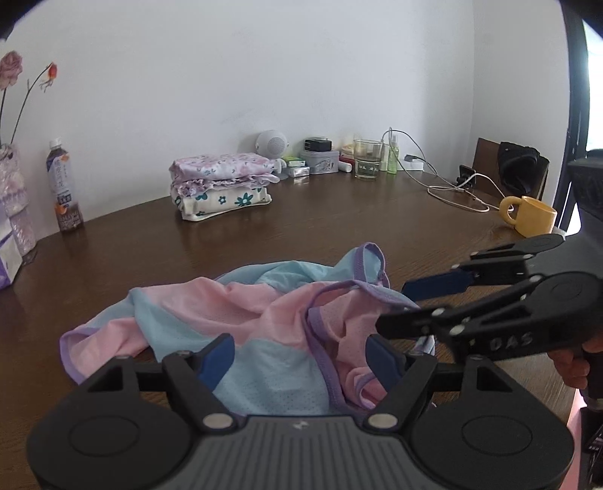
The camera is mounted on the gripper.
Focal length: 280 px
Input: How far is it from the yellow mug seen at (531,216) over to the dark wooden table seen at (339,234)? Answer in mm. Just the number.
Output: 438
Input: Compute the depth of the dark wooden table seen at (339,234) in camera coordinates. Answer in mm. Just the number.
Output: 426
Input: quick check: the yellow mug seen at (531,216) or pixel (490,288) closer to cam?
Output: pixel (490,288)
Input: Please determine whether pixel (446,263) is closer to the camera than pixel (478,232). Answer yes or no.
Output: yes
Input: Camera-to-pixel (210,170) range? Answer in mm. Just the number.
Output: 429
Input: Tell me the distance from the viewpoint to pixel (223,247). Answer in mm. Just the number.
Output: 386
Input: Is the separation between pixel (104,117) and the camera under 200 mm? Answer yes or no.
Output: no
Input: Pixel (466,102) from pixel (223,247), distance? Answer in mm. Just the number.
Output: 1499
